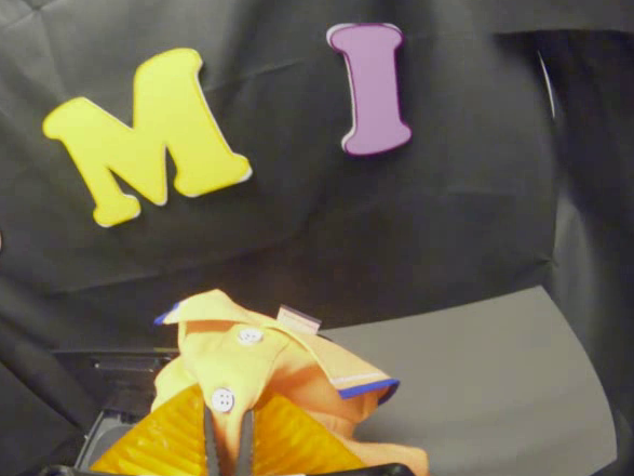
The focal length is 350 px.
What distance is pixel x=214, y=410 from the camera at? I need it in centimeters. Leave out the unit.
11.2
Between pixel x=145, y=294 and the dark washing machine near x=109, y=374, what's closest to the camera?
dark washing machine near x=109, y=374
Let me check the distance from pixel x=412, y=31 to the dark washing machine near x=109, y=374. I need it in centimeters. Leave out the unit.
89.4
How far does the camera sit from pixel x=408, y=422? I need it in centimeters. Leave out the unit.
44.6
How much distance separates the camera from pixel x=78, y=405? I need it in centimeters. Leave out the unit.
98.0
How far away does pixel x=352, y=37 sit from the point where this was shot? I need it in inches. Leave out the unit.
20.9
